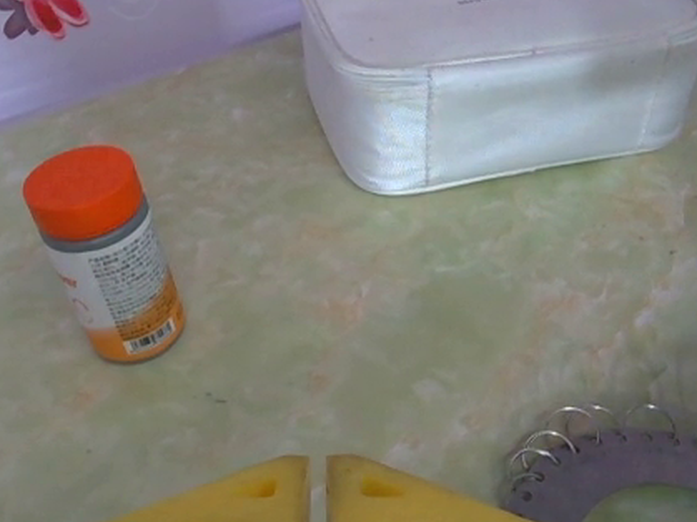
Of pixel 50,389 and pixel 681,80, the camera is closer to pixel 50,389.
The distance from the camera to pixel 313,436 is 12.3 inches.
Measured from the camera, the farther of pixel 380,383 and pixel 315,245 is pixel 315,245.
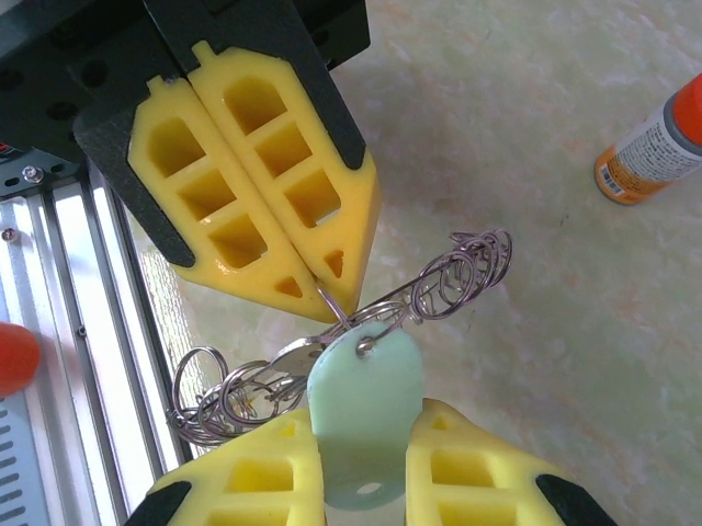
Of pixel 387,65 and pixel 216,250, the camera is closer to pixel 216,250.
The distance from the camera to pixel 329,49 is 5.4 inches.
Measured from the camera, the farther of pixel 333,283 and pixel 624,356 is pixel 624,356.
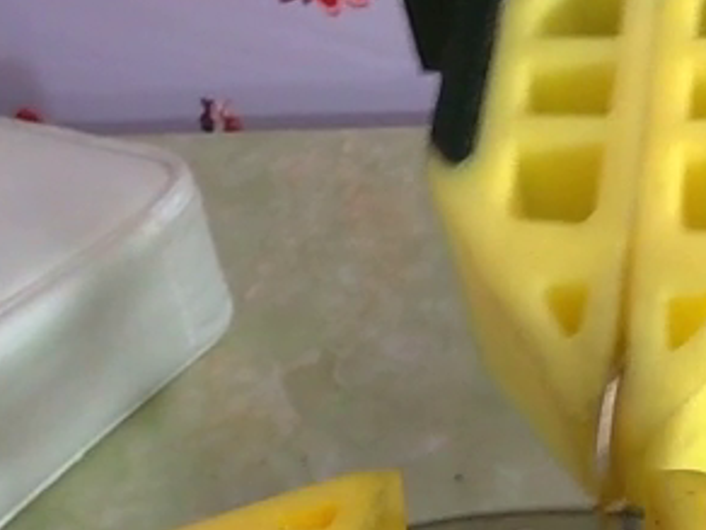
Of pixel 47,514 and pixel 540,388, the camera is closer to pixel 540,388.
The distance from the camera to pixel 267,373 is 19.7 inches.
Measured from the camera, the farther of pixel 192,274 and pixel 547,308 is pixel 192,274.
